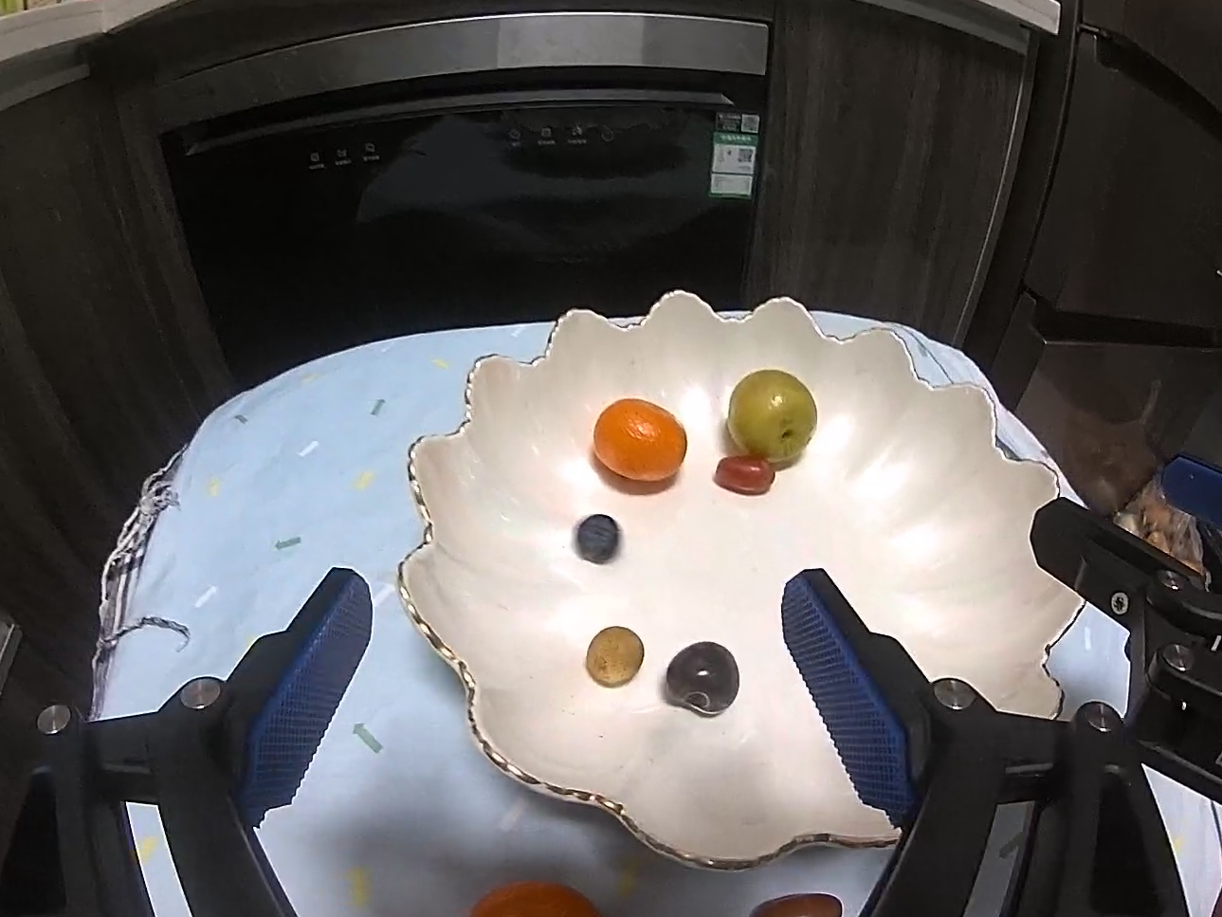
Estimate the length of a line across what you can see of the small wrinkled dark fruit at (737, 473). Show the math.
Real size ≈ 3.1 cm
Opposite edges: (715, 470), (774, 479)
Apparent size = √((774 − 715)² + (479 − 470)²) = 60 px
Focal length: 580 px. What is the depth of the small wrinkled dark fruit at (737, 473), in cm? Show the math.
Distance = focal length × real size / apparent size = 580 × 3.1 / 60 = 30.0 cm
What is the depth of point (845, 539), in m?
0.26
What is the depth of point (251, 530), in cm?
27.4
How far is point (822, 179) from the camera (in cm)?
51.0
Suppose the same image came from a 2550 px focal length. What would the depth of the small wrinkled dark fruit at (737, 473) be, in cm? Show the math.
Distance = focal length × real size / apparent size = 2550 × 3.1 / 60 = 131.8 cm
